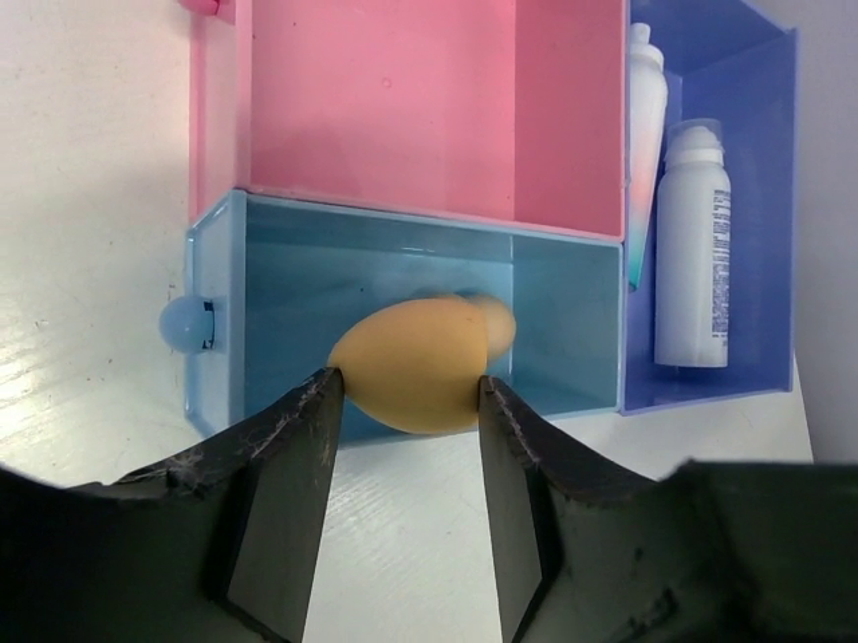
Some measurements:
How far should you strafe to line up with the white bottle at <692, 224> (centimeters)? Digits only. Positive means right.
17.0
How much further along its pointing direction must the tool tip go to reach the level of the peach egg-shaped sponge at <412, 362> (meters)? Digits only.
0.006
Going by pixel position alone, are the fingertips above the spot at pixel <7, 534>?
yes
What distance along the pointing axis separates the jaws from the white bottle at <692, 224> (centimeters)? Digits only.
17.8
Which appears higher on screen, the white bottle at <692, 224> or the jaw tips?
the white bottle at <692, 224>
